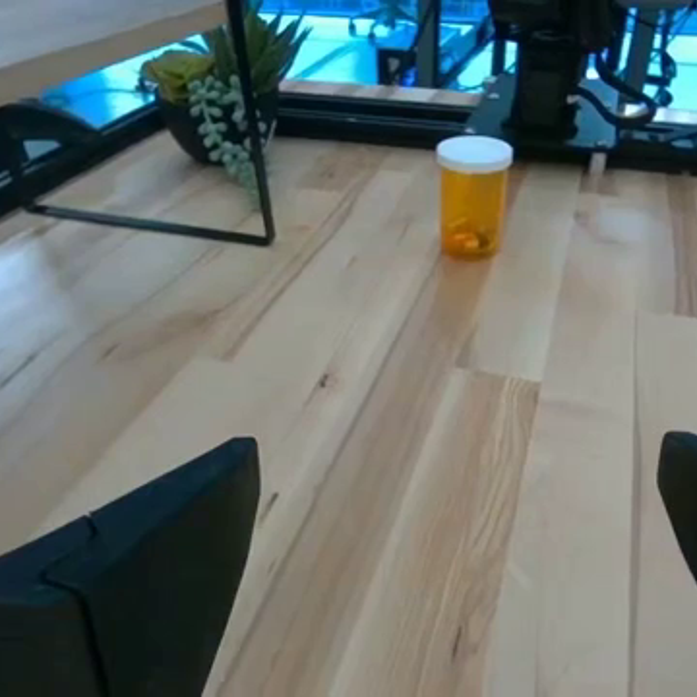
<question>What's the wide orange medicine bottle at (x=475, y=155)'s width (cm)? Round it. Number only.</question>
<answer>4</answer>
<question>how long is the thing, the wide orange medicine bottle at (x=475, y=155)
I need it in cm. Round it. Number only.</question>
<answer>7</answer>
